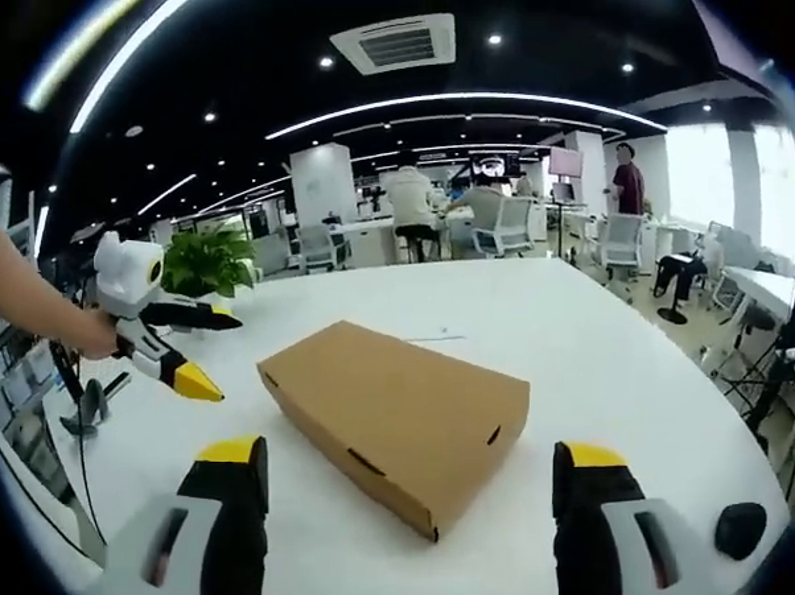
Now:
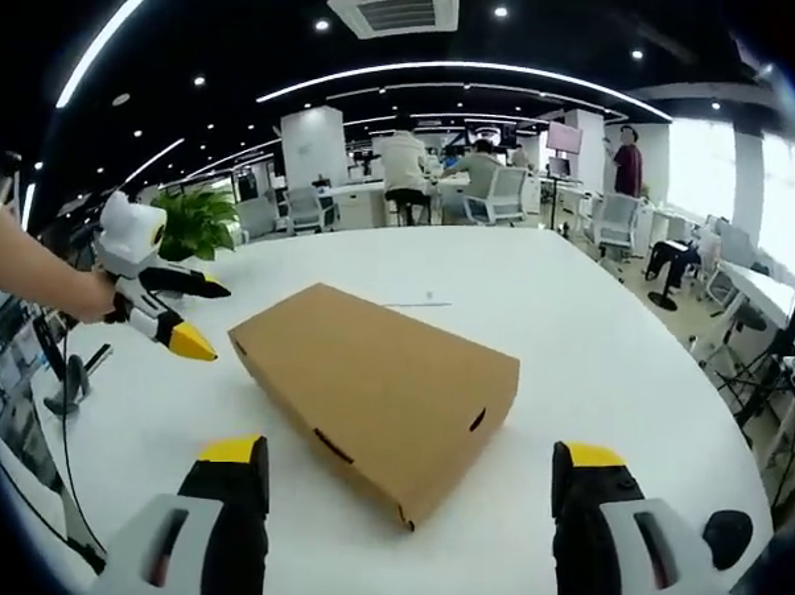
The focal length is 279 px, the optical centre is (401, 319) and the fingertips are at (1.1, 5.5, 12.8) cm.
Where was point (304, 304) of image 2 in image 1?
[329, 340]
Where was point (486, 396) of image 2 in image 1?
[500, 415]
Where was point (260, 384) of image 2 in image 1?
[288, 414]
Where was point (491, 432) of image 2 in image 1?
[506, 448]
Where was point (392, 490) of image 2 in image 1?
[423, 499]
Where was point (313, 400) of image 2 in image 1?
[346, 424]
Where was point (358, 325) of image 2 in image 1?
[382, 358]
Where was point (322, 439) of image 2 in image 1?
[356, 457]
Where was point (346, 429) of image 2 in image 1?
[378, 448]
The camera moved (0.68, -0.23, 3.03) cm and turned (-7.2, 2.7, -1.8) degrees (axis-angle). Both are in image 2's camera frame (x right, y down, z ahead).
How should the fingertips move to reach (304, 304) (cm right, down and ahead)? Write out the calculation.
Same point in image 1: (329, 340)
Lens distortion: too large to triangulate
Depth by eye ≈ 34.0 cm
Right of the camera ≈ -12.4 cm
Down from the camera ≈ -2.0 cm
Offset = (right, down, depth) - fingertips = (-12.4, -2.0, 34.0) - (1.1, 5.5, 12.8) = (-13.5, -7.5, 21.2) cm
Would the fingertips close on that exact spot? no
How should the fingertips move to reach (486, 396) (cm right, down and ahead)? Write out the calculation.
Same point in image 1: (500, 415)
Lens distortion: too large to triangulate
Depth by eye ≈ 19.2 cm
Right of the camera ≈ 6.2 cm
Down from the camera ≈ 5.6 cm
Offset = (right, down, depth) - fingertips = (6.2, 5.6, 19.2) - (1.1, 5.5, 12.8) = (5.1, 0.1, 6.4) cm
Would the fingertips close on that exact spot? no
